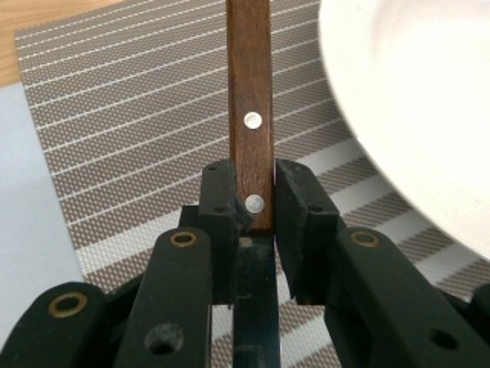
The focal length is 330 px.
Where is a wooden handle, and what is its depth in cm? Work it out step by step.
Position in the image: (253, 72)
Opposite edges: (230, 116), (271, 116)
Apparent span = 271 − 230 = 41 px
Physical span ≈ 1.3 cm
Distance = focal length × physical span / apparent span = 330 × 1.3 / 41 = 10.5 cm
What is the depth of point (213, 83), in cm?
18.1
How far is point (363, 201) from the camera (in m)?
0.164
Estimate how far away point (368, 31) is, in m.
0.167
